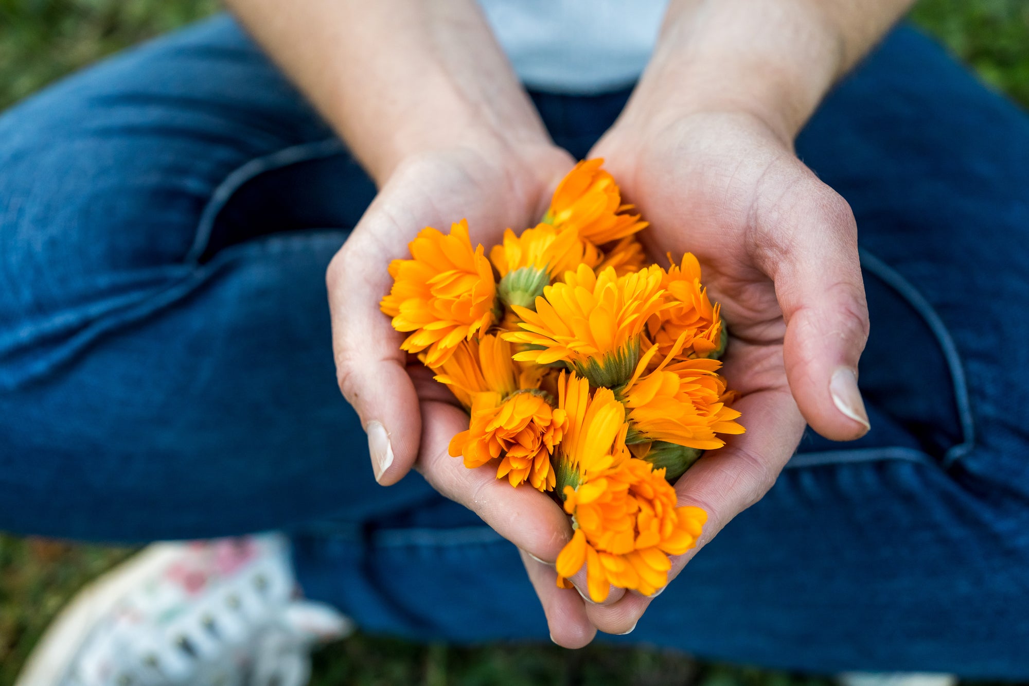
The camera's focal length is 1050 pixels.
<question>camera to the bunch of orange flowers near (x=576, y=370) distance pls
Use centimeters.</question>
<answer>It's roughly 32.7 cm from the lens.</answer>
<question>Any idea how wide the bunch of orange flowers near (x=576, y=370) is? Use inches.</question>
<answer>The bunch of orange flowers near (x=576, y=370): about 4.9 in.</answer>
